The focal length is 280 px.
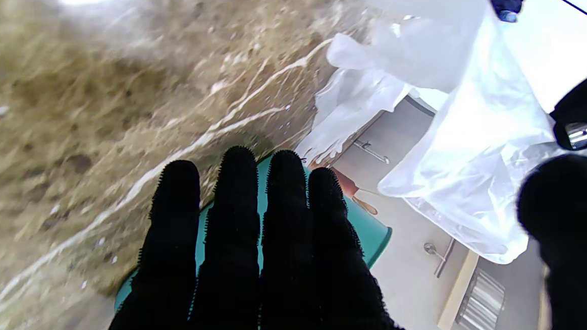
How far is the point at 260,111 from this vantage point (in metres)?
0.22

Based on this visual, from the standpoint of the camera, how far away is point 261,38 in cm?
16.5

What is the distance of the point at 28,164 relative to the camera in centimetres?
10.6

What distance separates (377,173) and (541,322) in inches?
20.71

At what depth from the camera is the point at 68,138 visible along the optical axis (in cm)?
11.2

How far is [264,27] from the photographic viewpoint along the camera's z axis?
16.0 cm

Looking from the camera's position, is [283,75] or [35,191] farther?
[283,75]

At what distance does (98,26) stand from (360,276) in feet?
0.41

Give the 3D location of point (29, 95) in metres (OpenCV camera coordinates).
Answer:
(-0.090, -0.024, 0.091)

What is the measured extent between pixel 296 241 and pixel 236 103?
0.12m

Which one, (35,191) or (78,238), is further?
(78,238)

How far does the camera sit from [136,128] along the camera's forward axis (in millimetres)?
136

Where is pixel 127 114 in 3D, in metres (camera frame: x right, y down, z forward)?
(-0.077, -0.023, 0.126)

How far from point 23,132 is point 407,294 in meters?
0.72

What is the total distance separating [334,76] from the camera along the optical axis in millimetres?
298

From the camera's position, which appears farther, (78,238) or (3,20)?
(78,238)

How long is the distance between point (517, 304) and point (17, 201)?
0.93 meters

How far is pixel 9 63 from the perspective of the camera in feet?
0.27

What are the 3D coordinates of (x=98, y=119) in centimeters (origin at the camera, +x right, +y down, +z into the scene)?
(-8.4, -2.0, 11.7)

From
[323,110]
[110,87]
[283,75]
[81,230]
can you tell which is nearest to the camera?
[110,87]

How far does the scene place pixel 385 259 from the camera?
68.3 cm

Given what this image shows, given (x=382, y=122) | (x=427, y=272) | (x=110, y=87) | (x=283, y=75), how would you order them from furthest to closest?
1. (x=382, y=122)
2. (x=427, y=272)
3. (x=283, y=75)
4. (x=110, y=87)

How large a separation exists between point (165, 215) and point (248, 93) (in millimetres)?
113
